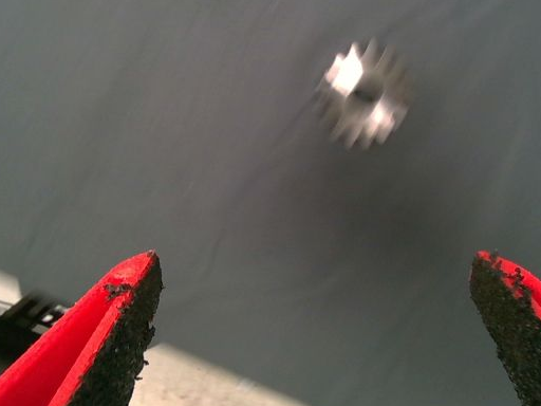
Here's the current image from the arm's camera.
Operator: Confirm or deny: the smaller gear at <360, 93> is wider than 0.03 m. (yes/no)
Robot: Yes.
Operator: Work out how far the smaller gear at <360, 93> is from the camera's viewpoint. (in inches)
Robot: About 9.7 in.
